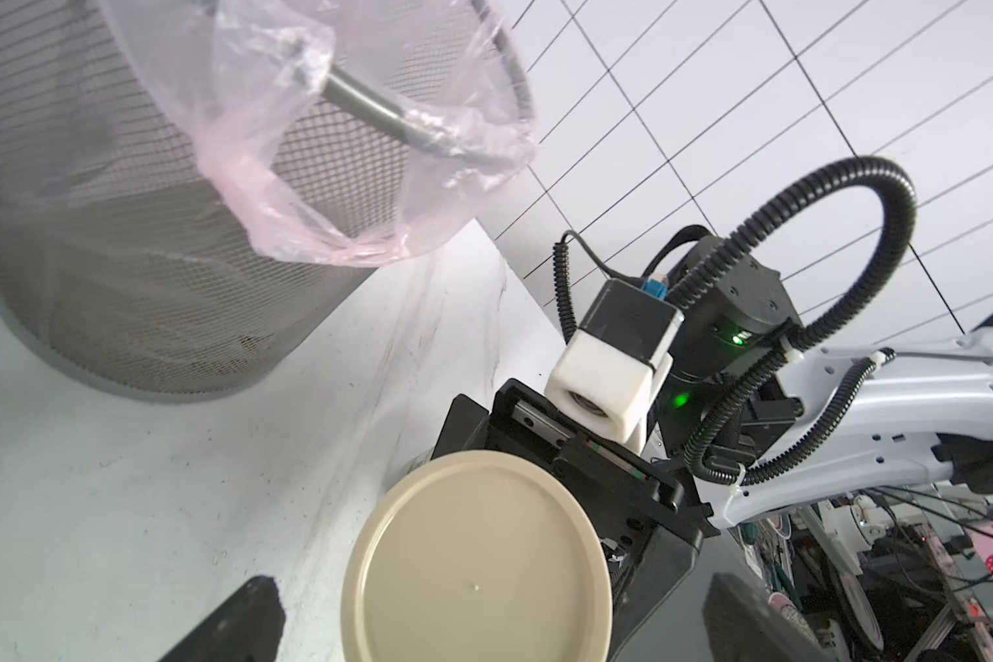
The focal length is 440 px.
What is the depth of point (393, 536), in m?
0.137
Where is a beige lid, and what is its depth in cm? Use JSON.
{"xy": [476, 597], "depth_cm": 13.1}
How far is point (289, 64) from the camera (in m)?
0.111
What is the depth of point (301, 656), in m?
0.286
